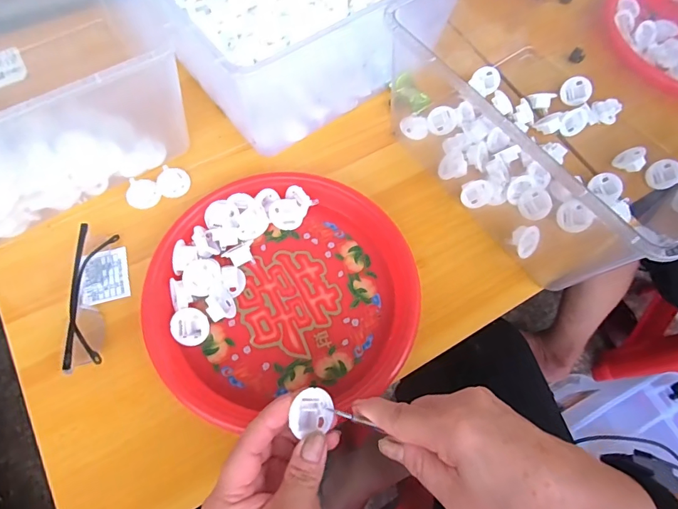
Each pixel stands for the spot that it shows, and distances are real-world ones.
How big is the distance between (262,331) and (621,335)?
0.873m

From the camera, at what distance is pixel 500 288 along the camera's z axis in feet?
1.376

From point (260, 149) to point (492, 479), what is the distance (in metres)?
0.378

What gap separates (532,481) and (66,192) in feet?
1.459

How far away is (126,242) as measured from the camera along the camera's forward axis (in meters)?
0.421

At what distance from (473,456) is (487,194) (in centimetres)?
28.5

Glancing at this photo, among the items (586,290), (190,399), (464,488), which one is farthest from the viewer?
(586,290)

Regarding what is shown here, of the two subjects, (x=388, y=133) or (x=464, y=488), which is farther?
(x=388, y=133)

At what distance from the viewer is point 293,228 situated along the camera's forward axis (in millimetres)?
427

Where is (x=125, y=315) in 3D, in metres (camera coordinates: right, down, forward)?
(-0.194, 0.056, 0.389)

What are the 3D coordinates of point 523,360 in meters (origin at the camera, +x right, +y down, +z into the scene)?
(0.216, 0.125, 0.503)

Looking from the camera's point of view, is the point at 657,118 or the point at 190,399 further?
the point at 657,118

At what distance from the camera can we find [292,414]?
0.275 meters

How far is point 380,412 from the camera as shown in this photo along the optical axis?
10.81 inches

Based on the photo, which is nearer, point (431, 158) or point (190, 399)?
point (190, 399)

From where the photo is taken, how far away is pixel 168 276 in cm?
38.9

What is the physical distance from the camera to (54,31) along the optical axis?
1.754 feet

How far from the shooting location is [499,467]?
0.225m

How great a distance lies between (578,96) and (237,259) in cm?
44.1

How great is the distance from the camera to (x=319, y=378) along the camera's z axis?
1.221 feet

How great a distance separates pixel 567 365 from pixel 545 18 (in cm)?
60.2

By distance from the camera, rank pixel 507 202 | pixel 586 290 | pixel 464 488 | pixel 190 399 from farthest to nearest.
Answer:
pixel 586 290, pixel 507 202, pixel 190 399, pixel 464 488

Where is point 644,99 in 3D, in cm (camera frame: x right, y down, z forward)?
(36.8, -18.7, 51.6)
